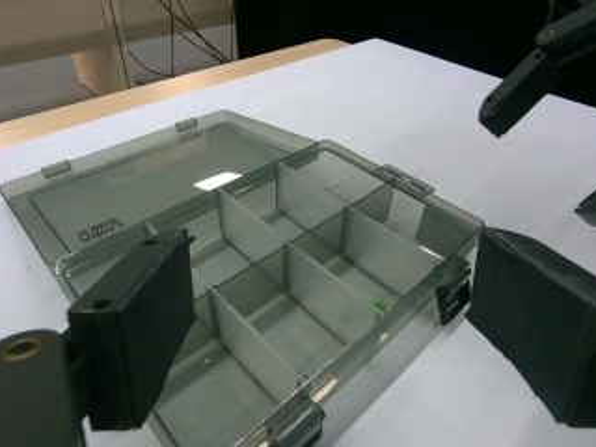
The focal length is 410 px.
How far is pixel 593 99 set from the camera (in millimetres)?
811

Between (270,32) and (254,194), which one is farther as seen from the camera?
(270,32)

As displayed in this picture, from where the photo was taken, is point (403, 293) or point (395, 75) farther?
point (395, 75)

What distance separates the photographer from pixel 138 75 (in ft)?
6.515

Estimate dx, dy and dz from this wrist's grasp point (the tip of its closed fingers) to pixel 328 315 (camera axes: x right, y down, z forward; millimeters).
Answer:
(6, 42, 104)

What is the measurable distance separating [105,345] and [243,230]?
0.180 meters

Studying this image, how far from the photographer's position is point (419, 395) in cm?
19.7

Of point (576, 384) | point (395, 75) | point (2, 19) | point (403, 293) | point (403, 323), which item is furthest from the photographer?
point (2, 19)

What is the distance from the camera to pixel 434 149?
0.380 meters

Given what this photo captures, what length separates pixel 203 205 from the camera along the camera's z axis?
0.248m

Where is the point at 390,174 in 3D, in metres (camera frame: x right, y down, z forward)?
(0.064, -0.034, 0.279)

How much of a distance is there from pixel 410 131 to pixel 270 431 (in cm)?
33.2

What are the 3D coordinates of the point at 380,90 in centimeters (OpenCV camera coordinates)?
(9.8, -15.7, 47.6)

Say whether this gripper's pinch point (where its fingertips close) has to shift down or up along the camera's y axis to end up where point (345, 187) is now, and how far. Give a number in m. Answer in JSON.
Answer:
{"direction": "up", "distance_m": 0.035}

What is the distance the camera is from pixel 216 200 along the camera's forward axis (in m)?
0.251

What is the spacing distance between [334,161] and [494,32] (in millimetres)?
857

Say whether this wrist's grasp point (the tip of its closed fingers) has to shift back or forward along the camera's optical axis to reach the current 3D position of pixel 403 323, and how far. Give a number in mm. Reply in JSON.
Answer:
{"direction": "forward", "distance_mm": 86}

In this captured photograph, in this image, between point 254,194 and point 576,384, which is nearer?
point 576,384

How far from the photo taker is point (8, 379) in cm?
5.6

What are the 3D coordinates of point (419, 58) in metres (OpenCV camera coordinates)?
(0.170, -0.230, 0.562)

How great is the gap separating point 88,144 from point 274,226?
203mm

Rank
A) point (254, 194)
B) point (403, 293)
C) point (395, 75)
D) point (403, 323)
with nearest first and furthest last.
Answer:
1. point (403, 323)
2. point (403, 293)
3. point (254, 194)
4. point (395, 75)

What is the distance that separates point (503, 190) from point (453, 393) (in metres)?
0.201

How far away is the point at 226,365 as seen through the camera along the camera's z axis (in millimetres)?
204

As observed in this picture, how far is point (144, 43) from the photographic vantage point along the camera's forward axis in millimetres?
2248

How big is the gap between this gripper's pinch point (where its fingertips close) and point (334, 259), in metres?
0.148

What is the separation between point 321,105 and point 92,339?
40.6cm
